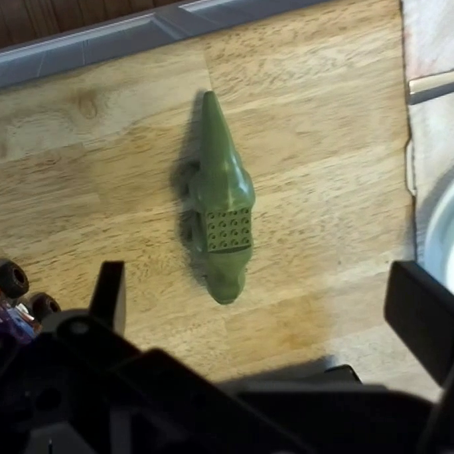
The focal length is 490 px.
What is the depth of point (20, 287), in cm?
37.3
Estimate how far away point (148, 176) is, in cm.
36.5
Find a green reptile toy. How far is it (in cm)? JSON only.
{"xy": [226, 198], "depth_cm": 32.1}
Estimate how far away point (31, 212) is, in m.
0.36
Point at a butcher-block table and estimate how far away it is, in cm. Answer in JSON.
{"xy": [38, 194], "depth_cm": 35.9}
